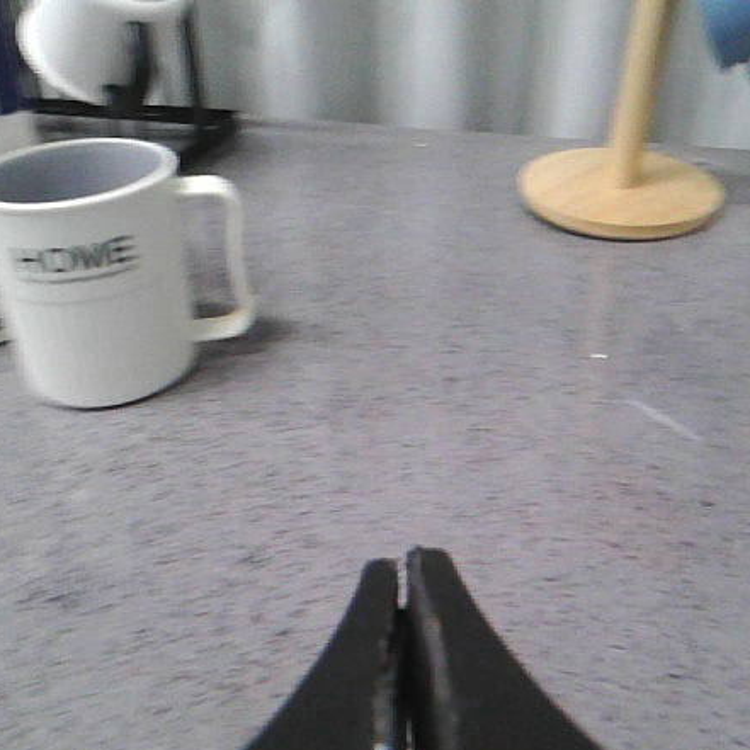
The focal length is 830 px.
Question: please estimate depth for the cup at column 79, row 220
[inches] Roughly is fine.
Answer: The camera is 12 inches from the cup at column 79, row 220.

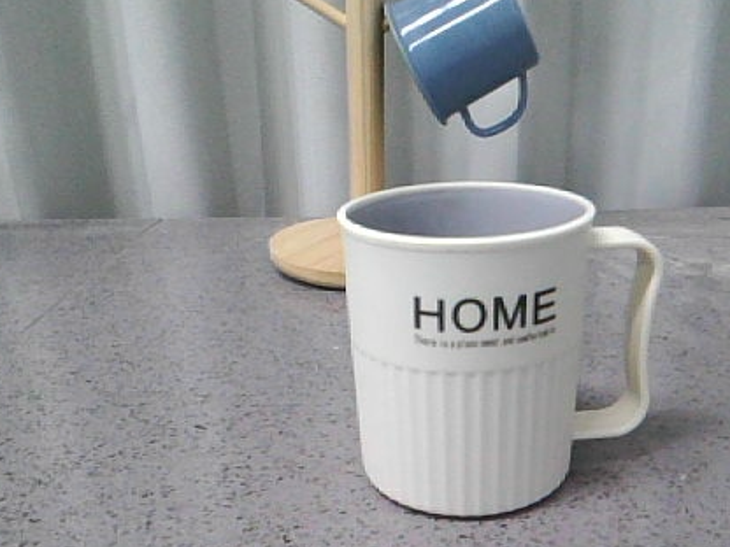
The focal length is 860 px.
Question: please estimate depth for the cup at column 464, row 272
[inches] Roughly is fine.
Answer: The camera is 9 inches from the cup at column 464, row 272.

